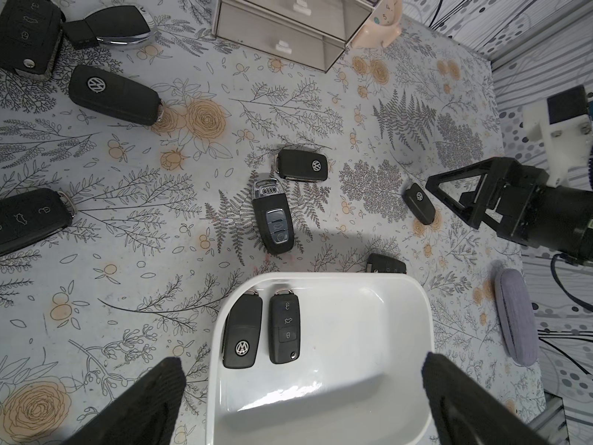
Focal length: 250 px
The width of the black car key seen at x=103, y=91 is 3 cm.
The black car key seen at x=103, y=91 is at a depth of 22 cm.
